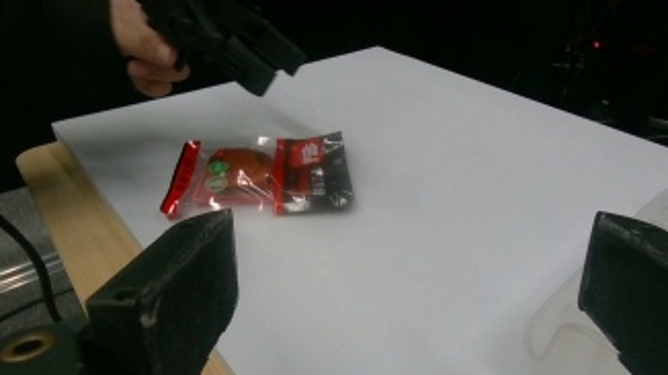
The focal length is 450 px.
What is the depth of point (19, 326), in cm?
107.5
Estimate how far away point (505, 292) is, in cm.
30.8
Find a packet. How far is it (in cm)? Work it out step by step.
Pixel: (283, 175)
Endpoints: (173, 180), (347, 171)
Size in the image = √((347 − 173)² + (180 − 171)²) = 174 px
Actual size ≈ 15.1 cm
Depth = focal length × actual size ÷ size in the image = 450 × 15.1 ÷ 174 = 39.1 cm
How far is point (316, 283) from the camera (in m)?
0.31
